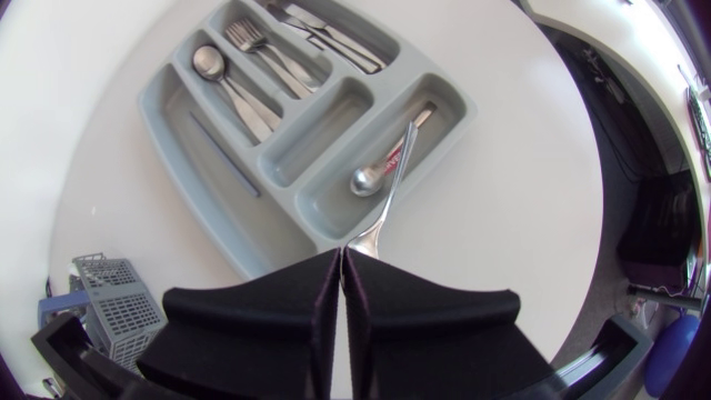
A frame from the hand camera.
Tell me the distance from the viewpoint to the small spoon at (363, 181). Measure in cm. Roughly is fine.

Roughly 24cm.

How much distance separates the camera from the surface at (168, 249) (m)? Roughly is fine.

Close to 0.29m.

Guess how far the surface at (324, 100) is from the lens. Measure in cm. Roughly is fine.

23cm.

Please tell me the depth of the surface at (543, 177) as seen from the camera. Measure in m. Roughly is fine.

Somewhere near 0.22m.

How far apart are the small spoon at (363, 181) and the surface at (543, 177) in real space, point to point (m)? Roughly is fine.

0.21m or so.

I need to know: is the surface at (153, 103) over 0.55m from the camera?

nope

